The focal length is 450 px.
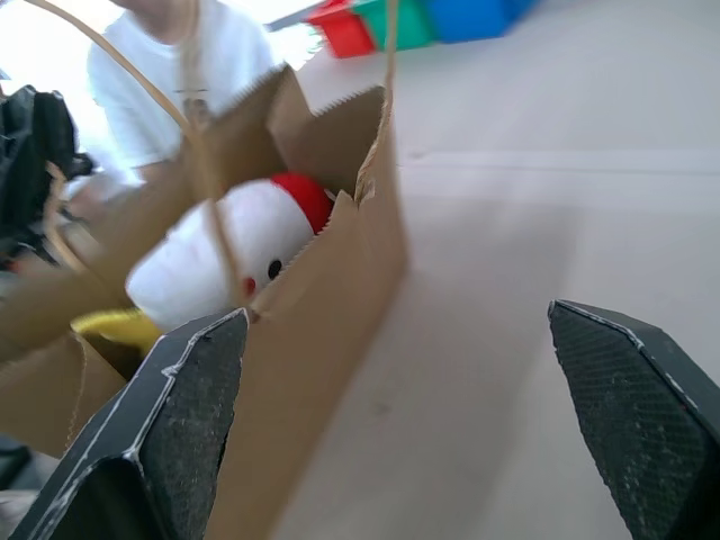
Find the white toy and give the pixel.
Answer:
(240, 251)

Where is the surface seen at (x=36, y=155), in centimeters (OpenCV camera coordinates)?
(-14.6, -5.3, 20.1)

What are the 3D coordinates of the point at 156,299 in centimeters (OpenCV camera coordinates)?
(-9.9, 1.5, 22.2)

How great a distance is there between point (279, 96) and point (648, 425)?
0.256m

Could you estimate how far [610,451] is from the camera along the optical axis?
3.06 inches

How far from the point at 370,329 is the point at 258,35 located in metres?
0.843

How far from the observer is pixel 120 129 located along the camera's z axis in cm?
85.7

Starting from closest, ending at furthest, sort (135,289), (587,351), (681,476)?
(681,476) → (587,351) → (135,289)

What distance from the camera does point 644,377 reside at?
0.068m

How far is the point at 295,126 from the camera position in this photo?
0.275 meters

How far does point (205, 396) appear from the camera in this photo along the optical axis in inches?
2.91

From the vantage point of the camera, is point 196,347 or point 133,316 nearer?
point 196,347

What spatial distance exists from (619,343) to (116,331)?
9.16 inches

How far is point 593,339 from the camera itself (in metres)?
0.083

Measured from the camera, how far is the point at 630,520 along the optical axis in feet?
0.237

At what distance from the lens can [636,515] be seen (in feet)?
0.232

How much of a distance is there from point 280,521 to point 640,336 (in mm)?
204

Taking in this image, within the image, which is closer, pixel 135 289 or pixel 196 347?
pixel 196 347
